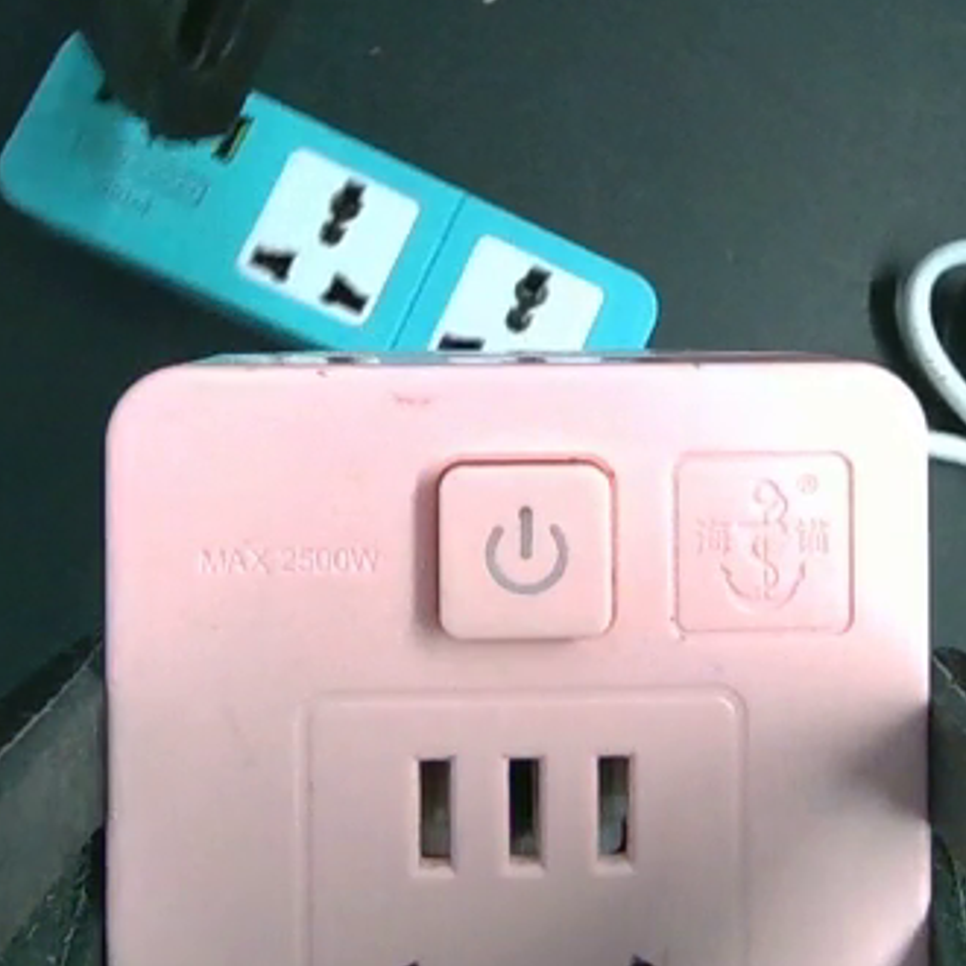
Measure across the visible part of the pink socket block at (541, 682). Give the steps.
Actual span ≈ 6.0 cm
Edge pixels: (109, 682), (926, 682)
Apparent span = 926 − 109 = 817 px
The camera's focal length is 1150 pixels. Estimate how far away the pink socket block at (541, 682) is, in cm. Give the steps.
Depth = focal length × actual span / apparent span = 1150 × 6.0 / 817 = 8.4 cm
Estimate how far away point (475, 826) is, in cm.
8.2
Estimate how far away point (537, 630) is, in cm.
8.2
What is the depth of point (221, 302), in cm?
27.4
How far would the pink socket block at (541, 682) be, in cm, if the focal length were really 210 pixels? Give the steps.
Depth = focal length × actual span / apparent span = 210 × 6.0 / 817 = 1.5 cm
